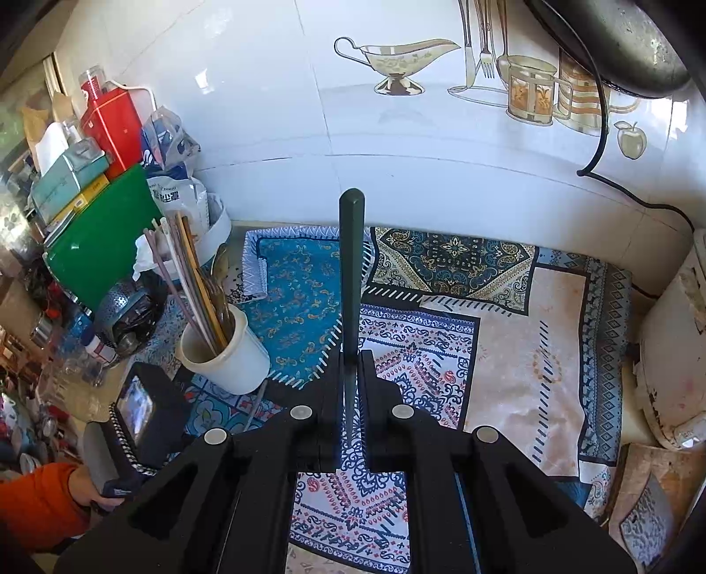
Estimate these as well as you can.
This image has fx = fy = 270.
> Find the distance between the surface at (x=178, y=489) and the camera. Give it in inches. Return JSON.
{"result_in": 1.8}
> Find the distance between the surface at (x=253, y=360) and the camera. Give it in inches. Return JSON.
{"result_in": 11.9}
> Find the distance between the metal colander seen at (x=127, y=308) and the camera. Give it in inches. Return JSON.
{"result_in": 15.1}
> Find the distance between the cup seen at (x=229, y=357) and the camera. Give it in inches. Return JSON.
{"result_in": 10.2}
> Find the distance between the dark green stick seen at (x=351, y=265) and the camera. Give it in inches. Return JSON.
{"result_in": 3.2}
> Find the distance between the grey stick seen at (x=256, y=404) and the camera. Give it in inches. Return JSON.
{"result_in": 12.3}
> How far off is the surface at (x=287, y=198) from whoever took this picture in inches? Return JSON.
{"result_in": 16.7}
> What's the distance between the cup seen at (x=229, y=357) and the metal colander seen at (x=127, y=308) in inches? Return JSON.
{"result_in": 12.1}
